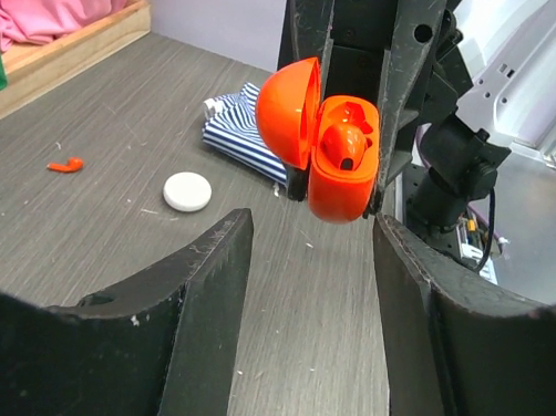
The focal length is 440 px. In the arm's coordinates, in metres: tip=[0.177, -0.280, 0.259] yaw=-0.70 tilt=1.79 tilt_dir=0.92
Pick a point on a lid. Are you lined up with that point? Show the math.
Lid: at (288, 99)
Where the gripper would land if it went straight down: (310, 219)
Error right in the picture ≈ -0.017 m
Error up in the picture ≈ 0.001 m
Picture right, in the arm's axes = (cos(yaw), sin(yaw)) = (cos(-0.70), sin(-0.70)) = (0.765, -0.644)
Picture up, in the arm's axes = (-sin(yaw), cos(yaw)) = (0.644, 0.765)
Move = error right × picture right + error up × picture up = -0.017 × (0.765, -0.644) + 0.001 × (0.644, 0.765) = (-0.012, 0.012) m
Target = tip + move = (0.177, -0.280) + (-0.012, 0.012) = (0.165, -0.268) m
Distance to move = √((-0.012)² + 0.012²) = 0.017 m
Lined up (within 0.02 m)? 0.017 < 0.02, so yes
